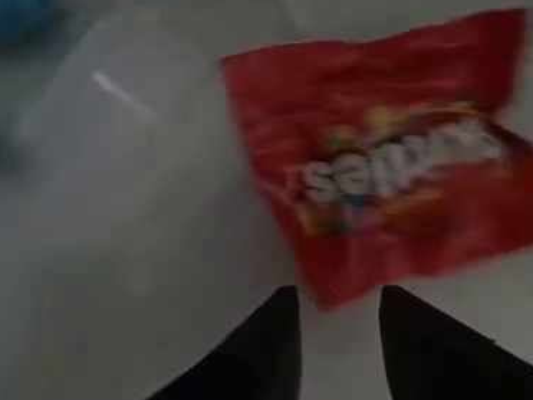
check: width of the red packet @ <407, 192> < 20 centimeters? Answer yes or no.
Yes
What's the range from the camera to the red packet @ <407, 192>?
11.9 centimeters
